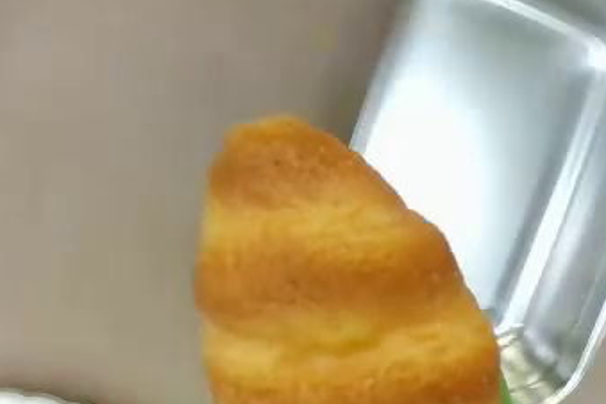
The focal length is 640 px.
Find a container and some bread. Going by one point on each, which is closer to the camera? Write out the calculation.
Container: at (524, 152), depth: about 29.3 cm
Bread: at (349, 365), depth: about 9.9 cm
Compare the depths: 9.9 < 29.3
Answer: bread
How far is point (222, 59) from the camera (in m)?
0.268
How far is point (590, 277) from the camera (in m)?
0.276
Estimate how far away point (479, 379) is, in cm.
10.5
